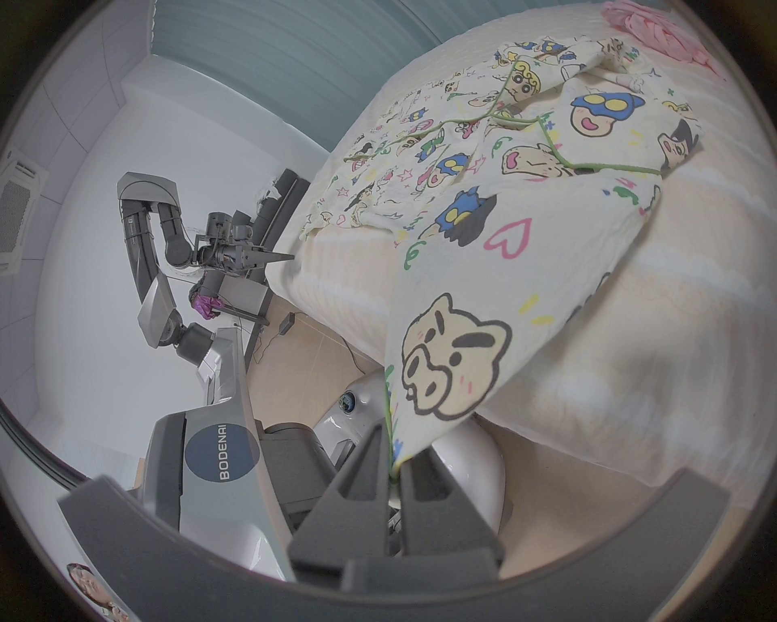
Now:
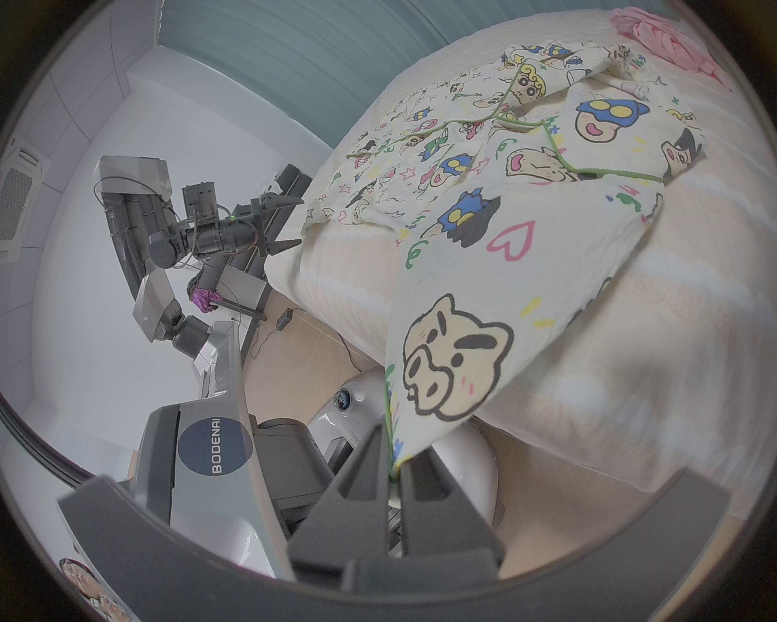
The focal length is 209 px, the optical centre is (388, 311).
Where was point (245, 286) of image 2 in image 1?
[247, 292]
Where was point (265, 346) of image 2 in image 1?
[268, 350]
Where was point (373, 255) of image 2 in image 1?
[373, 258]
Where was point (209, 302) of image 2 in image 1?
[211, 308]
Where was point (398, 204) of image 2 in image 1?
[395, 206]
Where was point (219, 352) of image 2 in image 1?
[223, 359]
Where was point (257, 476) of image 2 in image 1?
[265, 482]
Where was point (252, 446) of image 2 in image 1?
[259, 451]
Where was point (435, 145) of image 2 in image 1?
[431, 146]
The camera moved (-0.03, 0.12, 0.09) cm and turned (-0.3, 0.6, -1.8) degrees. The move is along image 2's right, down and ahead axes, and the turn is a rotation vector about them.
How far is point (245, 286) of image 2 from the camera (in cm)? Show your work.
Match in image 1: (247, 292)
Lens distortion: too large to triangulate
Depth ≈ 196.6 cm
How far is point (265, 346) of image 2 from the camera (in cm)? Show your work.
Match in image 1: (268, 350)
Lens distortion: too large to triangulate
Depth ≈ 169.6 cm
